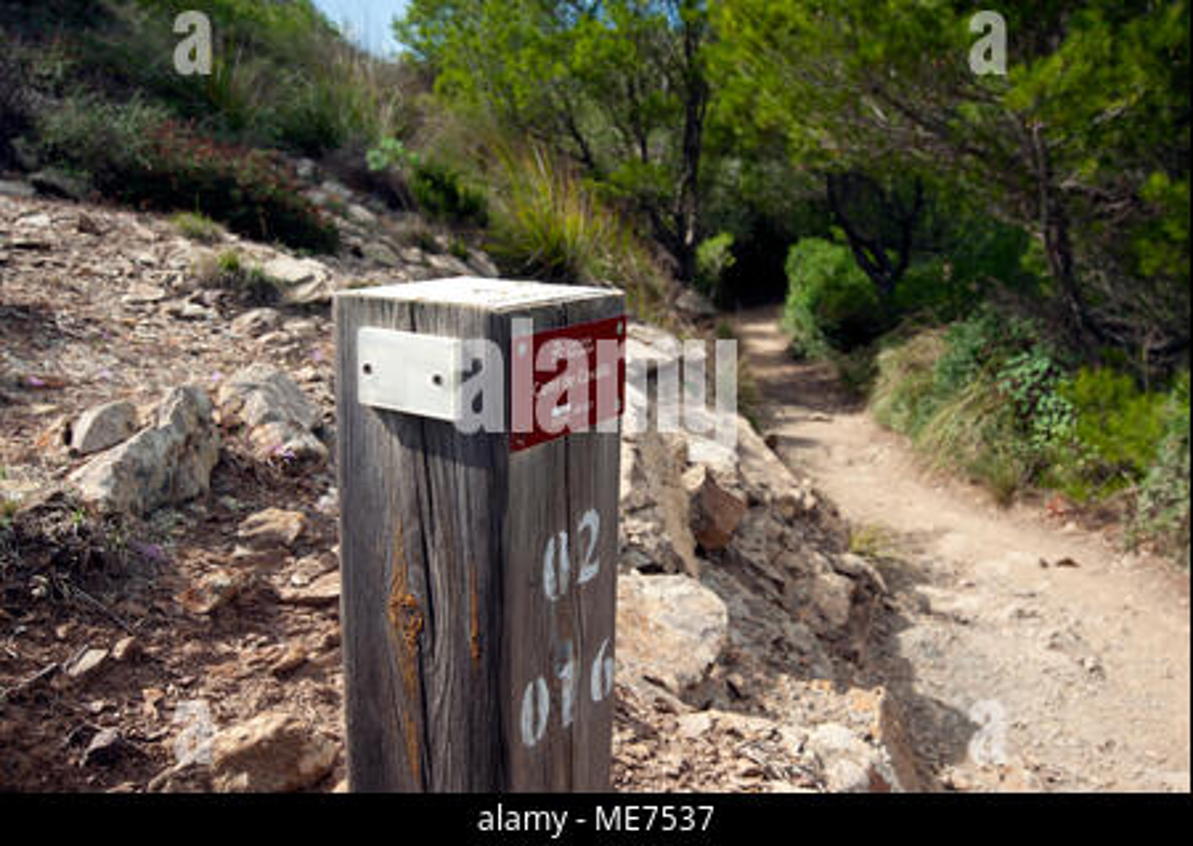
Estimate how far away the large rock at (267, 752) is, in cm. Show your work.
Opposite edges: (208, 752), (339, 752)
Real span ≈ 27.0 cm
Apparent span = 339 − 208 = 131 px
Focal length ≈ 990 px
Depth = focal length × real span ÷ apparent span = 990 × 27.0 ÷ 131 = 204.0 cm
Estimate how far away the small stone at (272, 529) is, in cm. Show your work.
Opposite edges: (238, 525), (307, 528)
Real span ≈ 20.5 cm
Apparent span = √((307 − 238)² + (528 − 525)²) = 69 px
Depth = focal length × real span ÷ apparent span = 990 × 20.5 ÷ 69 = 294.1 cm
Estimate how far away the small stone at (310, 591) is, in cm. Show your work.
Opposite edges: (281, 600), (340, 577)
Real span ≈ 17.4 cm
Apparent span = √((340 − 281)² + (600 − 577)²) = 63 px
Depth = focal length × real span ÷ apparent span = 990 × 17.4 ÷ 63 = 273.4 cm
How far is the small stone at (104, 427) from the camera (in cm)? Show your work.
Opposite edges: (69, 439), (138, 413)
Real span ≈ 22.4 cm
Apparent span = √((138 − 69)² + (439 − 413)²) = 74 px
Depth = focal length × real span ÷ apparent span = 990 × 22.4 ÷ 74 = 299.7 cm
